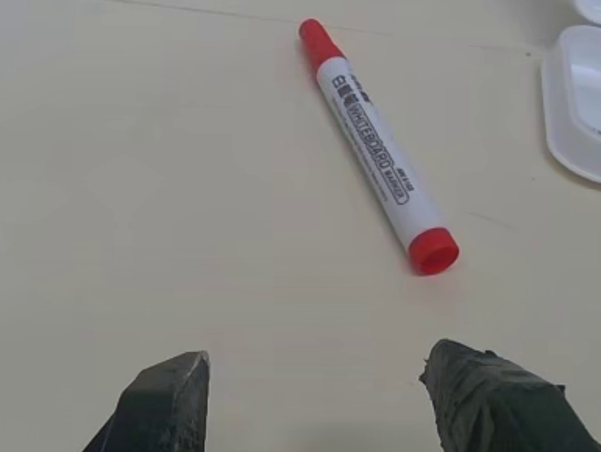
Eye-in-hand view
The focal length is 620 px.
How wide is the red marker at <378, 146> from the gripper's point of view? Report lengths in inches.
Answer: 0.5 inches
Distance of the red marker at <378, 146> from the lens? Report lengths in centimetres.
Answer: 19.6 centimetres
